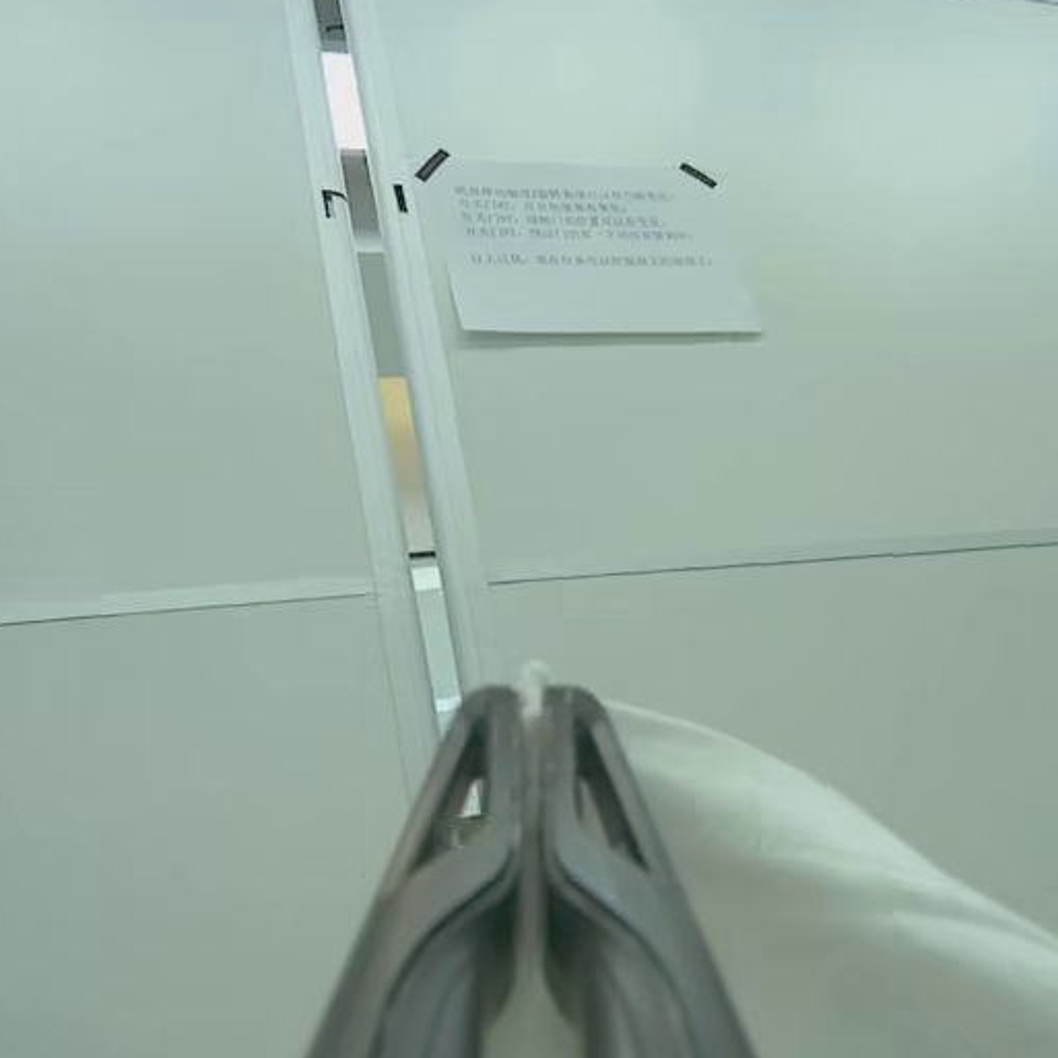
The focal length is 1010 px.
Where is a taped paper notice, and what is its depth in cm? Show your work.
Position in the image: (592, 244)
Edges: (432, 245), (733, 253)
Apparent size = sqrt((733 - 432)**2 + (253 - 245)**2) = 301 px
Physical size ~ 24.9 cm
Depth = focal length * physical size / apparent size = 1010 * 24.9 / 301 = 83.6 cm
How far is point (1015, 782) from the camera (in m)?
0.696
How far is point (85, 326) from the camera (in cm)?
68.0
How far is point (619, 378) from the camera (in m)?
0.748
